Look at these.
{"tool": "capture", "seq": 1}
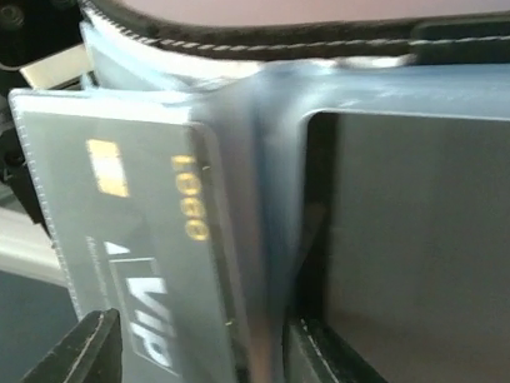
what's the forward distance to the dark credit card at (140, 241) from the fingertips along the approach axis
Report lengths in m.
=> Along the tool axis, the dark credit card at (140, 241) sits beyond the tool tip by 0.006 m.
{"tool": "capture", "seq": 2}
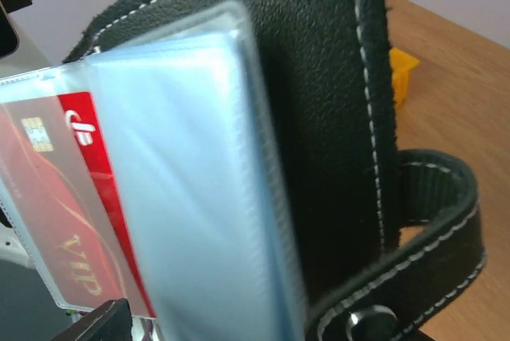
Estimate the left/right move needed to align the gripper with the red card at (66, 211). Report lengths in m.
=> Relative to the jaws, the side-to-side position of the red card at (66, 211) is 0.060 m left.
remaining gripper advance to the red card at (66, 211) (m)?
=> Looking down the gripper's axis, the fingertips are behind the red card at (66, 211) by 0.028 m.
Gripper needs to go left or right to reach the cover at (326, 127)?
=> The side of the gripper that the cover at (326, 127) is on is the right.
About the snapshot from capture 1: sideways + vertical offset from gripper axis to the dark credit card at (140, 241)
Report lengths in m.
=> To center the dark credit card at (140, 241) on the tool axis, the gripper moves 0.012 m left and 0.018 m up.
